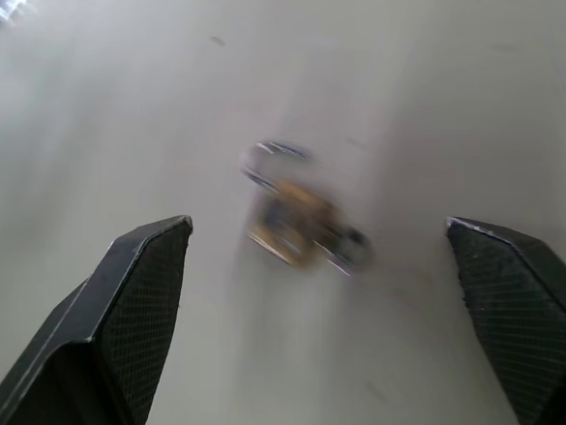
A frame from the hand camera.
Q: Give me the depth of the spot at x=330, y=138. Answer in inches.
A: approx. 5.2 in
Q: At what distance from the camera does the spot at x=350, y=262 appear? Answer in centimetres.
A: approx. 11.4 cm
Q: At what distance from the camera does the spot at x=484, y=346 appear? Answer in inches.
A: approx. 3.3 in
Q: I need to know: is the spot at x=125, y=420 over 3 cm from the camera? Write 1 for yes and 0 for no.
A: 1
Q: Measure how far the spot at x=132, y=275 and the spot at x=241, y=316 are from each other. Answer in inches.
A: approx. 2.6 in
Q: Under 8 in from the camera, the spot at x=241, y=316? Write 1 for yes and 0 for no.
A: 1
